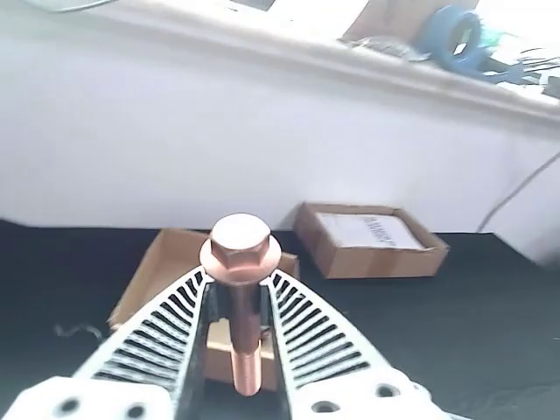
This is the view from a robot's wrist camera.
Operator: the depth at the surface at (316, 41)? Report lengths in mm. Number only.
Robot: 574
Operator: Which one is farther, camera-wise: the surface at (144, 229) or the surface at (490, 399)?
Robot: surface at (144, 229)
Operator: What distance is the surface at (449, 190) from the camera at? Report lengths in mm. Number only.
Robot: 810
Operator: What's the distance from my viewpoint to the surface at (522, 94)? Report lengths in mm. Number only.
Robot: 750
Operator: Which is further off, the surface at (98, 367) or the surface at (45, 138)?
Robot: surface at (45, 138)
